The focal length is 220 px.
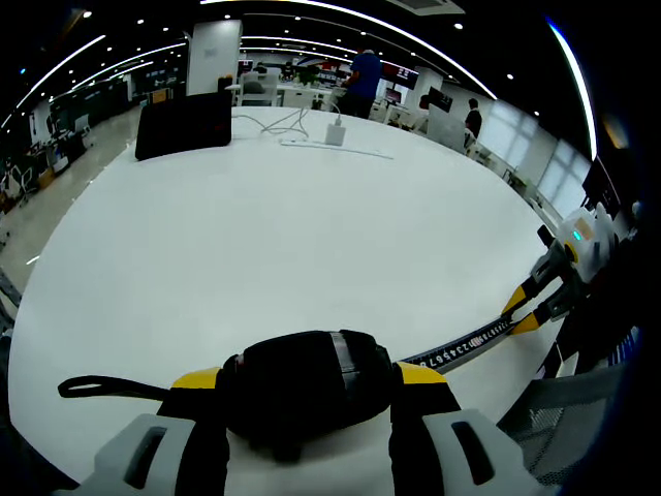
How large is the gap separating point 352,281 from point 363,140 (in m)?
0.56

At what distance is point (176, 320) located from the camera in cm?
14.8

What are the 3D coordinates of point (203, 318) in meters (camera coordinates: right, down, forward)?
(-0.091, 0.046, 0.157)

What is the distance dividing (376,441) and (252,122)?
29.96 inches

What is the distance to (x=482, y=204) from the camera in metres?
0.50

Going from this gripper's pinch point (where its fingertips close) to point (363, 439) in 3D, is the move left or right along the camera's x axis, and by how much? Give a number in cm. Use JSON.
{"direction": "right", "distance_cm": 2.9}

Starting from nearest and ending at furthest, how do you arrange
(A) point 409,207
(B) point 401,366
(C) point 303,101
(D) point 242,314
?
1. (B) point 401,366
2. (D) point 242,314
3. (A) point 409,207
4. (C) point 303,101

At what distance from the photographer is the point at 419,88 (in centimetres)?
387.9

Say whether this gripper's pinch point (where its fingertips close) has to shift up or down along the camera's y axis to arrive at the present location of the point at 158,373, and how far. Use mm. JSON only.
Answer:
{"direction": "down", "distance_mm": 25}

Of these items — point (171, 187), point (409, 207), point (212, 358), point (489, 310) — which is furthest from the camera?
point (409, 207)

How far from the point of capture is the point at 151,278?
0.548 feet

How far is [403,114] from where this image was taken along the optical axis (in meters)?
2.87

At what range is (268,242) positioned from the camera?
0.23m

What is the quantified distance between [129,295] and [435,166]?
0.80 metres

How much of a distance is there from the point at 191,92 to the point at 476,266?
6.19 metres

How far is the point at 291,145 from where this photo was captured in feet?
1.46

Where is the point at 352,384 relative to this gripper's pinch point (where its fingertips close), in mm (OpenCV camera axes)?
(9, -15, -46)

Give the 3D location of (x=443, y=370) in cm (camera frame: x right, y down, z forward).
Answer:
(11.3, 9.8, 15.6)

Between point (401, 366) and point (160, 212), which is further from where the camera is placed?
point (160, 212)

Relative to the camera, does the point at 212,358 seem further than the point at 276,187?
No

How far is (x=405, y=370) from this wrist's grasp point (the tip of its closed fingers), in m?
0.05

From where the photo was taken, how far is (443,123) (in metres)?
1.14

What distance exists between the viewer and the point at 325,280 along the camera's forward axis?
0.677 ft

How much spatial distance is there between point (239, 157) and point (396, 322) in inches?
14.85

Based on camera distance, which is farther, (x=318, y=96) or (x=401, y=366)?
(x=318, y=96)

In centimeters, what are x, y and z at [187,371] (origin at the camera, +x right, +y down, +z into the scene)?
(-9.4, 8.0, 12.5)

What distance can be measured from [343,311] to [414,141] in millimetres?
1009
